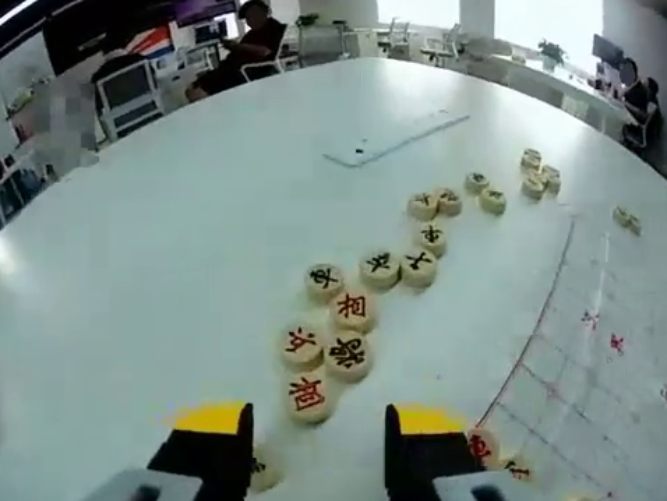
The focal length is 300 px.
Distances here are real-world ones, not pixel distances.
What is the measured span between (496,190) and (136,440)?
35.4cm

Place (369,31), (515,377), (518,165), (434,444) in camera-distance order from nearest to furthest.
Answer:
(434,444) < (515,377) < (518,165) < (369,31)

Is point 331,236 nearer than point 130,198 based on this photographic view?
Yes

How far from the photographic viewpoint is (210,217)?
10.52 inches

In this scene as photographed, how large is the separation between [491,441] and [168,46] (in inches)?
241.87

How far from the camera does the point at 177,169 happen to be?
1.170ft

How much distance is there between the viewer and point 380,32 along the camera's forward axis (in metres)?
3.41

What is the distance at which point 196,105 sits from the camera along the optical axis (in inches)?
24.59

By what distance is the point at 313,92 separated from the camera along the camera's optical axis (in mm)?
560

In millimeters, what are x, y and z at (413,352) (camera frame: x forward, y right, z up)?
(161, 48, -59)

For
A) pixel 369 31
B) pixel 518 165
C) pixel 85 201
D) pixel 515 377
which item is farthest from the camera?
pixel 369 31

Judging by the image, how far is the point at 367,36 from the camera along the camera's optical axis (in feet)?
10.32

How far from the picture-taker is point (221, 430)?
7.8cm

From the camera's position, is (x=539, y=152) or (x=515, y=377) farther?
(x=539, y=152)

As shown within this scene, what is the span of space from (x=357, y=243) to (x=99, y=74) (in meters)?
2.46

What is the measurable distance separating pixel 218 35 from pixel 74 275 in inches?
117.43

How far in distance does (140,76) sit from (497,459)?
2.57m

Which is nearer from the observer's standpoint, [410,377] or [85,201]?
[410,377]

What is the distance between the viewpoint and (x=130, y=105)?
1674mm

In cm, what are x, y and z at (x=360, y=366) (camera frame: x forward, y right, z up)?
(14.7, 1.5, -6.1)

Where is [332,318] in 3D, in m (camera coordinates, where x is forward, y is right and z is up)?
(0.170, 0.000, -0.040)

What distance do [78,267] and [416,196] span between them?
35.8 cm

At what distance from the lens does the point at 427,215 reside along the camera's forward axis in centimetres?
24.0
